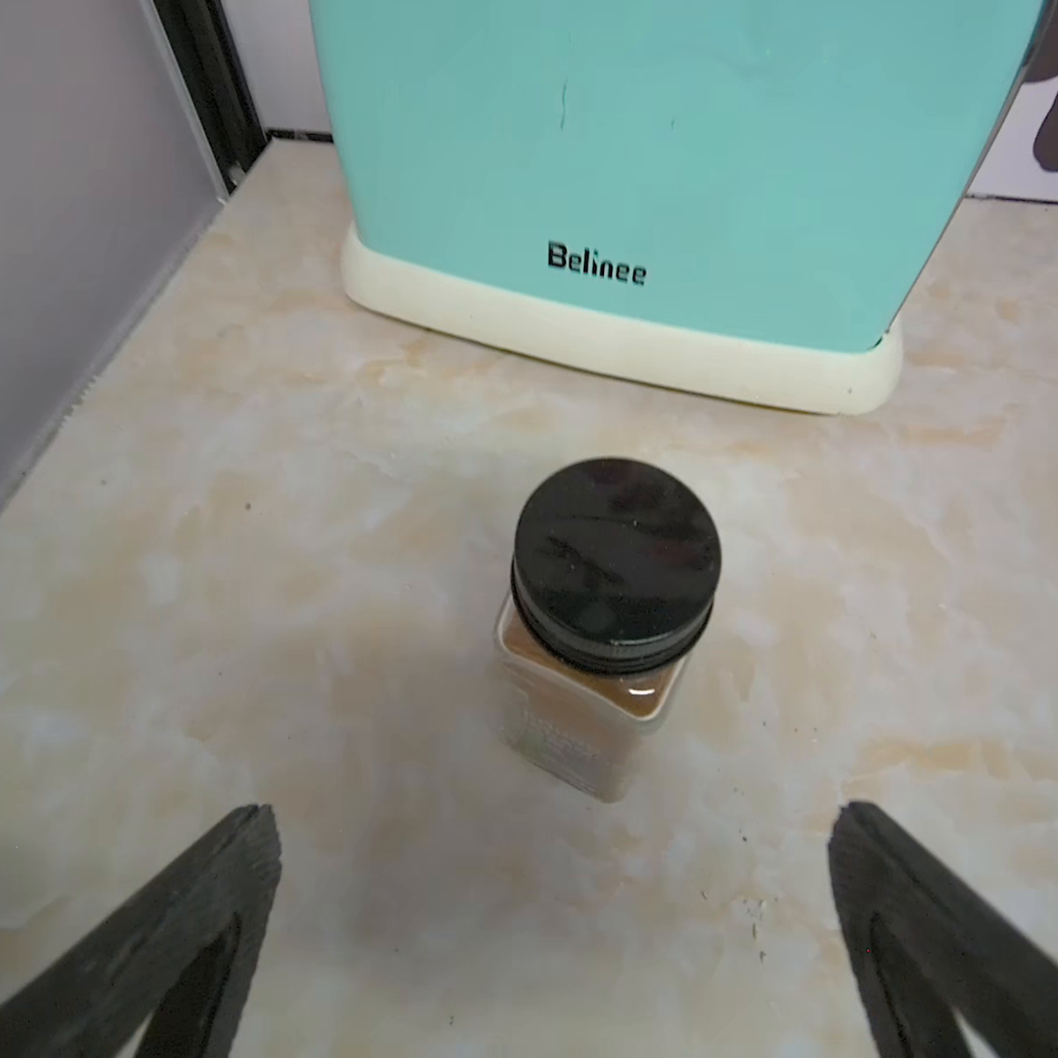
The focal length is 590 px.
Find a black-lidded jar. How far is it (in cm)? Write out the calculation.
Position in the image: (620, 553)
Edges: (511, 582), (686, 658)
Size in pixels = √((686 - 511)² + (658 - 582)²) = 191 px
True size ≈ 3.6 cm
Distance = focal length × true size / size in pixels = 590 × 3.6 / 191 = 11.1 cm
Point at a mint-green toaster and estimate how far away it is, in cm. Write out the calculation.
Position in the image: (655, 189)
Edges: (352, 206), (955, 206)
Size in pixels = 955 - 352 = 603 px
True size ≈ 23.4 cm
Distance = focal length × true size / size in pixels = 590 × 23.4 / 603 = 22.9 cm
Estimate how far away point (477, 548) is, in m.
0.237
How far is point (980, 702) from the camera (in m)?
0.209
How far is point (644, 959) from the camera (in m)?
0.165
